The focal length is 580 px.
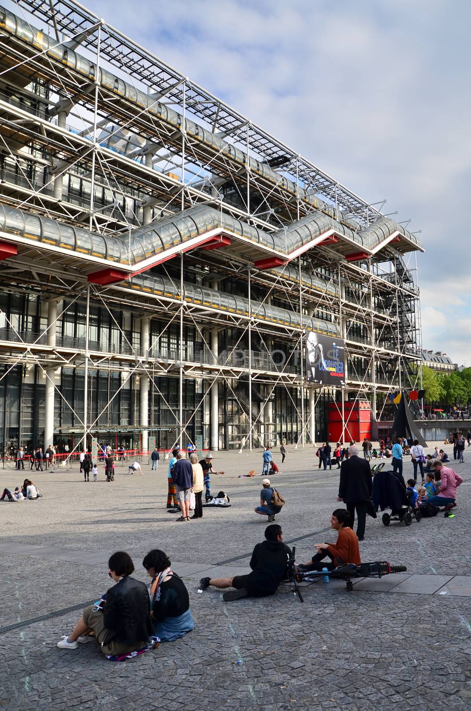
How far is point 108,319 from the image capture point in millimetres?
34406

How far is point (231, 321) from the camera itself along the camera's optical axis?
39.8 meters

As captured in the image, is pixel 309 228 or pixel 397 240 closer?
pixel 309 228

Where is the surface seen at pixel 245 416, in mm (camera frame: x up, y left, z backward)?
(-4506, -705, -43125)

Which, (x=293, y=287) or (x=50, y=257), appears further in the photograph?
(x=293, y=287)

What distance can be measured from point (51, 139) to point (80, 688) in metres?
28.6

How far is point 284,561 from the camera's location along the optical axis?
20.3 ft

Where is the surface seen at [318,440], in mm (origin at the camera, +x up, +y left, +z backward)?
(-7544, -7347, -51844)

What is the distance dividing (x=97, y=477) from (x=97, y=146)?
16.2 m

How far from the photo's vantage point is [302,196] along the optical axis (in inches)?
1861

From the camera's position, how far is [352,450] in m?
10.0

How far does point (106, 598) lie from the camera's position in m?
4.75

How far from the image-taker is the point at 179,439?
35.1m

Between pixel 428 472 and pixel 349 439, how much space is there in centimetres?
3660

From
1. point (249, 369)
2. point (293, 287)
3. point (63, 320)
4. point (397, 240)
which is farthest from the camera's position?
point (397, 240)

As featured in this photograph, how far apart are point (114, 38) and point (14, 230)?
45.2 ft

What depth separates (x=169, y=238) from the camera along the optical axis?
3033cm

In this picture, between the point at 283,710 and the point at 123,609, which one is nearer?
the point at 283,710

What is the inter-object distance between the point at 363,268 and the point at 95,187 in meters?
35.4

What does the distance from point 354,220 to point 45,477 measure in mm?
42629

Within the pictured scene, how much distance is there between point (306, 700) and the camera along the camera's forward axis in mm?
3814

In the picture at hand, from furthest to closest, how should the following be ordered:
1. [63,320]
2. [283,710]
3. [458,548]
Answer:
1. [63,320]
2. [458,548]
3. [283,710]

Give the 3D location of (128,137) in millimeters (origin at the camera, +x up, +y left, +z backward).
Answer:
(14787, 7266, -39594)
